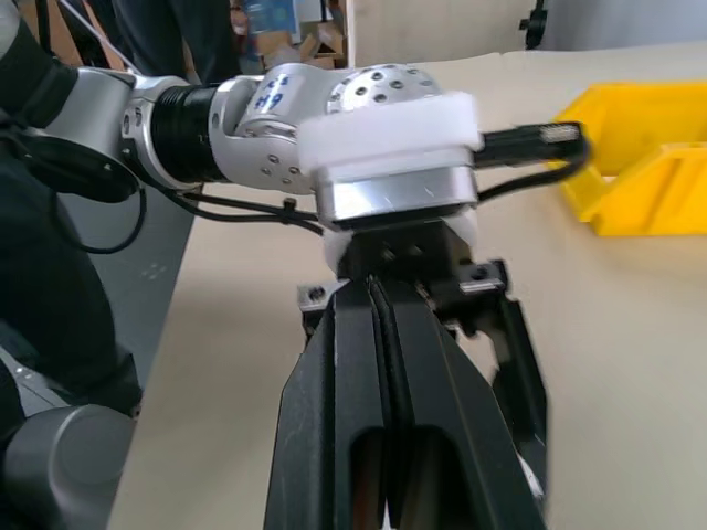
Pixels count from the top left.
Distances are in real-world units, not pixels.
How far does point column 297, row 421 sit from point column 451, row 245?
The distance is about 3.8 in.
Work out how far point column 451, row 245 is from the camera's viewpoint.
Somewhere near 5.6 in.
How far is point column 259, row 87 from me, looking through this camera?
About 9.2 in from the camera.
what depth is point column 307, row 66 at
The depth is 9.0 in.
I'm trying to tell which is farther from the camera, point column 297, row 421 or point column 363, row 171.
Point column 363, row 171 is further away.
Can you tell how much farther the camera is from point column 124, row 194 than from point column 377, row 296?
7.3 in farther.
